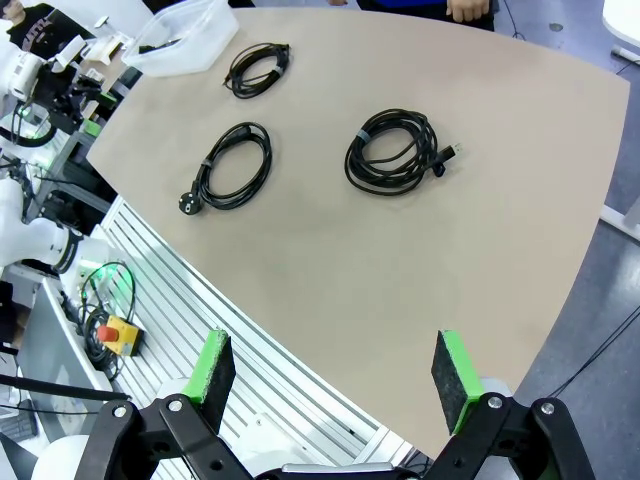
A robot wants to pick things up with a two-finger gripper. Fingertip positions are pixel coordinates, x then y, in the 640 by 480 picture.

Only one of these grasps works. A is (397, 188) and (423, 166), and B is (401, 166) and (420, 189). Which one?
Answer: B

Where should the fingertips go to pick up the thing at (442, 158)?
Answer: [[397, 142], [433, 186]]

